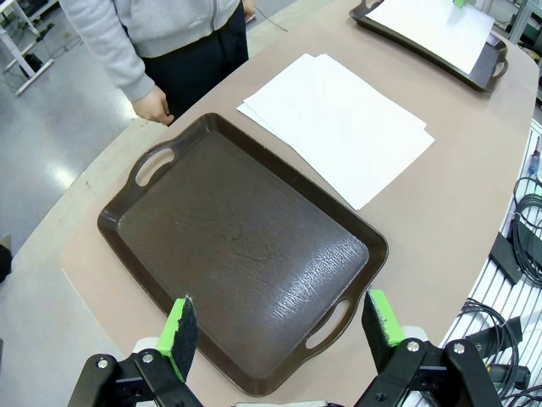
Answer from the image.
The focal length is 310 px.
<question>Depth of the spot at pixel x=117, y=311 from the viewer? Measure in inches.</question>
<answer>17.2</answer>
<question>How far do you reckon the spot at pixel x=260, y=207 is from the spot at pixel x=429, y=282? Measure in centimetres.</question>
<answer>29.0</answer>
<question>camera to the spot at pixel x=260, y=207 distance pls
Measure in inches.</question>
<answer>18.7</answer>
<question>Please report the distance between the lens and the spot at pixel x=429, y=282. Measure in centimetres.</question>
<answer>41.5</answer>
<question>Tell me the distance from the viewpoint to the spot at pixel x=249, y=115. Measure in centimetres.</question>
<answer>55.1</answer>
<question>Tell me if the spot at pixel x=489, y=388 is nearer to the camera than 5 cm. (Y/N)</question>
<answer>N</answer>
